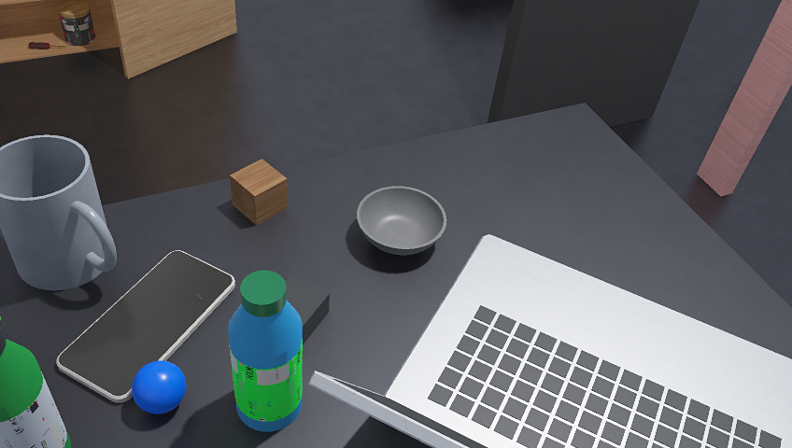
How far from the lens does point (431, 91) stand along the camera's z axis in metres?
2.149

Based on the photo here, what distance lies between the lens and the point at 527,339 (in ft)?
2.118

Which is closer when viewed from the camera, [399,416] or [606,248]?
[399,416]

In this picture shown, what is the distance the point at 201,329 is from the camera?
0.638m

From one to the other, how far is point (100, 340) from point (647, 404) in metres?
0.450

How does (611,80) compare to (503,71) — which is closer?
(503,71)

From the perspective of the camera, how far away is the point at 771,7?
272.7cm

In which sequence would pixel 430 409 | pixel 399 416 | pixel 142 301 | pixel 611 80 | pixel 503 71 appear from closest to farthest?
pixel 399 416 < pixel 430 409 < pixel 142 301 < pixel 503 71 < pixel 611 80

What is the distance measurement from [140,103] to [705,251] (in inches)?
63.79

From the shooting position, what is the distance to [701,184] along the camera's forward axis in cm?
195.9

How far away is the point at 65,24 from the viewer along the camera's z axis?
2.096 m

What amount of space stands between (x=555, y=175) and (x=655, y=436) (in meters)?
0.328

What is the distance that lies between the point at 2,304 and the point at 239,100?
1462mm

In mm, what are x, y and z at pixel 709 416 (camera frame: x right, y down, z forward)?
(255, 157, 607)

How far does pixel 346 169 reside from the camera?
80.3 cm

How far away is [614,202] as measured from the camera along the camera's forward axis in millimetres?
805

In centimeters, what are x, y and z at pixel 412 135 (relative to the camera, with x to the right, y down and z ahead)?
(4.4, -23.6, 199.5)
